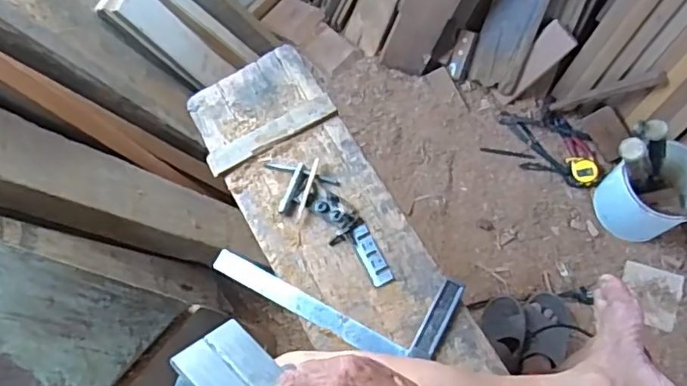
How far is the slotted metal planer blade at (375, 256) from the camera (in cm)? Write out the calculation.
Opposite edges: (356, 226), (386, 284)
Physical size ≈ 8.4 cm
Apparent size = √((386 − 356)² + (284 − 226)²) = 65 px
Focal length ≈ 580 px
Distance = focal length × physical size ÷ apparent size = 580 × 8.4 ÷ 65 = 75.0 cm
